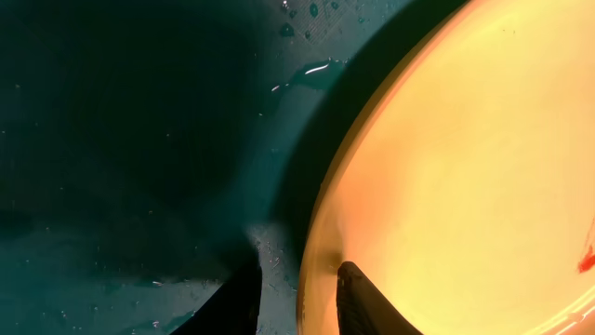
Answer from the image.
[request] Work out how far the spot at pixel column 409, row 175 is from the camera's viewpoint.
a: 2.5 in
b: 3.9 in
c: 1.5 in
[reply] b
[request] Estimate depth: the spot at pixel column 382, row 249.
a: 4.3 in
b: 2.4 in
[reply] a
[request] How far off is the spot at pixel column 371, row 119 from whoever took this picture?
a: 7.2 in
b: 15.0 in
c: 31.1 in
d: 3.5 in
[reply] d
[request] Report the depth value at the spot at pixel column 234, row 66.
a: 2.9 in
b: 4.8 in
[reply] a
[request] Identify the one closer to the camera: the spot at pixel column 563, row 313 or the spot at pixel column 434, row 81.
a: the spot at pixel column 434, row 81
b: the spot at pixel column 563, row 313
[reply] a
[request] If I'm looking through this camera, how far away is the spot at pixel column 311, row 56?
a: 1.7 in
b: 1.0 in
c: 3.0 in
[reply] c
